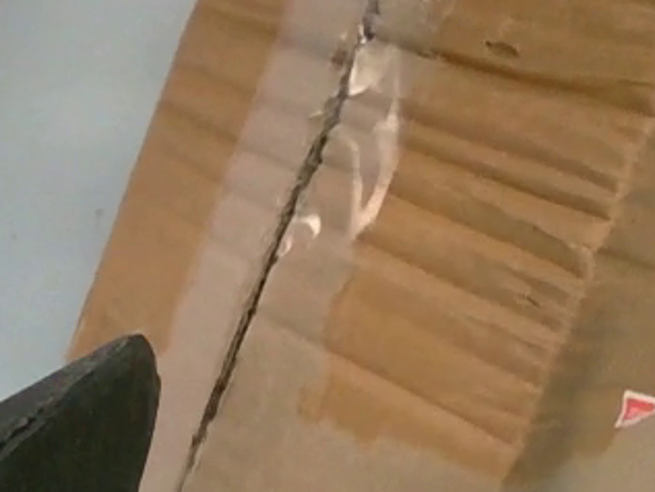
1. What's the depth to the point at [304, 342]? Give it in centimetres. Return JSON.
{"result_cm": 19.4}
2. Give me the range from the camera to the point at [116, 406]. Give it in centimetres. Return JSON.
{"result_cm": 13.3}
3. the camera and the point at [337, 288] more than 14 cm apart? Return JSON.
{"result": true}
